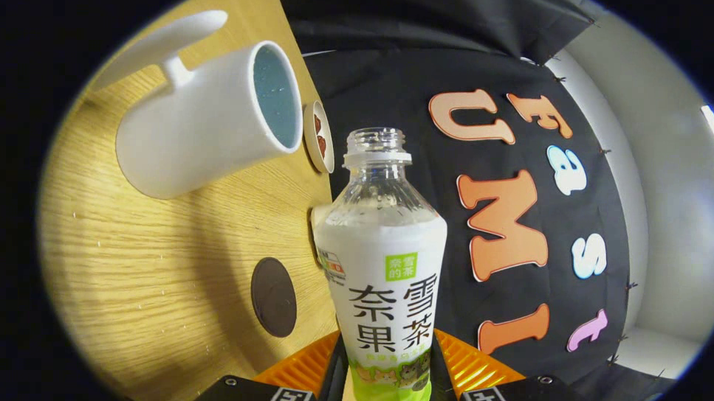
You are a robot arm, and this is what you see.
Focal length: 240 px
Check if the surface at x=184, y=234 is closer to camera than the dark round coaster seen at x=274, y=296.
yes
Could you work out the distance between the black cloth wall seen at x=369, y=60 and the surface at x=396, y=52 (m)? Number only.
0.15
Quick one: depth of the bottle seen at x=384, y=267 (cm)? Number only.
8
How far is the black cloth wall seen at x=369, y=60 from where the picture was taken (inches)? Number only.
34
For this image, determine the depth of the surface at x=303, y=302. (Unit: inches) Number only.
11
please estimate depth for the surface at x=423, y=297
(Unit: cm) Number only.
9
